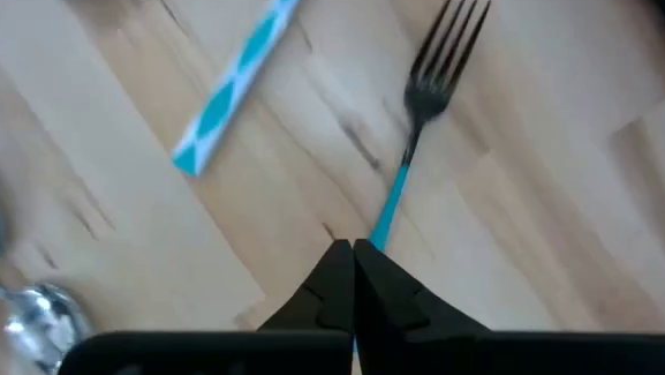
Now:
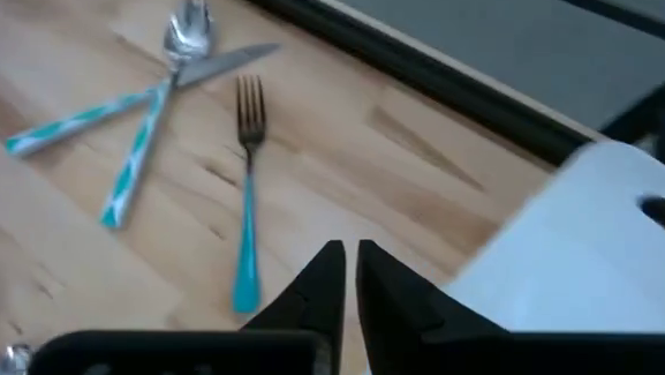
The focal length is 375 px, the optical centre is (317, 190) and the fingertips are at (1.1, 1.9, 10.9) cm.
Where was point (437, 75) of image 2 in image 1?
out of view
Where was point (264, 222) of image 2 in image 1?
[400, 242]
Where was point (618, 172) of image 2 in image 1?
out of view
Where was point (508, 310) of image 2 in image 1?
out of view
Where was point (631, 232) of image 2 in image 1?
out of view
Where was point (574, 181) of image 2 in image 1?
out of view
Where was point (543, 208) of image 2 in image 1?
out of view
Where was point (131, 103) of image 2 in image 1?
out of view
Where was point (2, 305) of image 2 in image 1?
[28, 217]
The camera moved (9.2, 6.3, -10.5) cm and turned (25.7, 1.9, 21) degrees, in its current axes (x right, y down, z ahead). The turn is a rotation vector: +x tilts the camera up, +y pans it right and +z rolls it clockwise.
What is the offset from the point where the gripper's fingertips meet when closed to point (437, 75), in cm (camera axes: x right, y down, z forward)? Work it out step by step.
Match in image 1: out of view, so can't triangulate
Estimated depth ≈ 28.5 cm
Right of the camera = (x − centre x) × depth ÷ focal length = (437 − 317) × 28.5 ÷ 375 = 9.1 cm
Down from the camera = (y − centre y) × depth ÷ focal length = (75 − 190) × 28.5 ÷ 375 = -8.7 cm
From the fingertips = (right, down, depth) − fingertips = (9.1, -8.7, 28.5) − (1.1, 1.9, 10.9) = (8.0, -10.6, 17.6) cm
Is that point where the fingertips would close? no
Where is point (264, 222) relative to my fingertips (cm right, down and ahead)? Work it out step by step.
Match in image 1: (400, 242)
Lens distortion: small
Without the rotation = (400, 242) rotated by (-25.7, -1.9, -21) degrees = (448, 393)
Shift in x = 448 − 264 = 184 px
Pixels from centre = 448 − 317 = 131 px
Depth = (focal length × move right − pixels from centre × move ahead) ÷ shift = (375 × 9.2 − 131 × (-10.5)) ÷ 184 = (3450 − (-1375.5)) ÷ 184 = 4825.5 ÷ 184 = 26.2 cm
Right of the camera = (x − centre x) × depth ÷ focal length = (264 − 317) × 26.2 ÷ 375 = -3.7 cm
Down from the camera = (y − centre y) × depth ÷ focal length = (222 − 190) × 26.2 ÷ 375 = 2.2 cm
From the fingertips = (right, down, depth) − fingertips = (-3.7, 2.2, 26.2) − (1.1, 1.9, 10.9) = (-4.8, 0.3, 15.3) cm
Is that point where the fingertips would close? no
